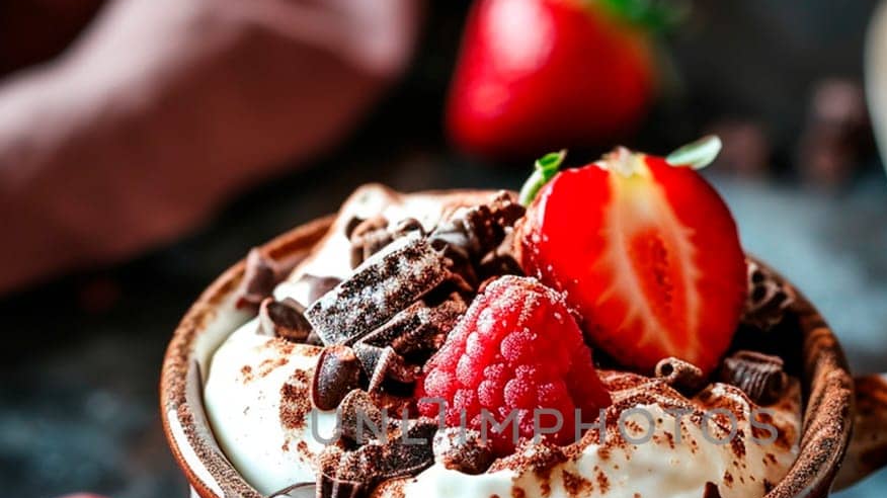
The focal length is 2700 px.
The distance between the lens and the halved strawberry at [642, 255] is 357 millimeters.
The estimated depth of pixel [768, 433] from the camera is 351 millimeters.
The whipped cream topping at [520, 488] and pixel [732, 386] sit about 40 millimeters from each other.
Judging by eye, the whipped cream topping is 331 millimeters from the camera.
From the lens, the chocolate shaving at [381, 291] is about 352 millimeters away.
The distance between the lens and pixel [332, 482] is 332 millimeters.
The distance between the camera and pixel [732, 386] comes out to 357 millimeters.
